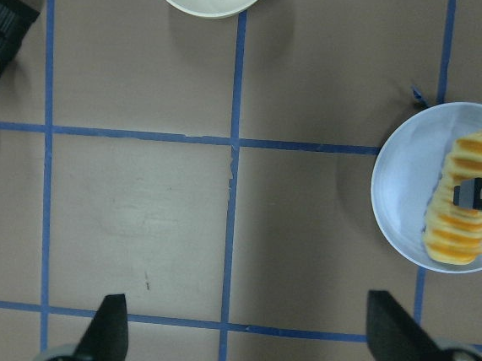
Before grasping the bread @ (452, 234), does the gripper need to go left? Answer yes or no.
No.
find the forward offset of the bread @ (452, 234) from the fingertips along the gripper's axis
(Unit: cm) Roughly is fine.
Roughly 27 centimetres.
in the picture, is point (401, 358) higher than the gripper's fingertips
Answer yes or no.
No.
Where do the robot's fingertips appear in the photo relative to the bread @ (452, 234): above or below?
Below.
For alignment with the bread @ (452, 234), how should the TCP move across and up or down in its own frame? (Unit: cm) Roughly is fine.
25 centimetres to the right, 6 centimetres down.
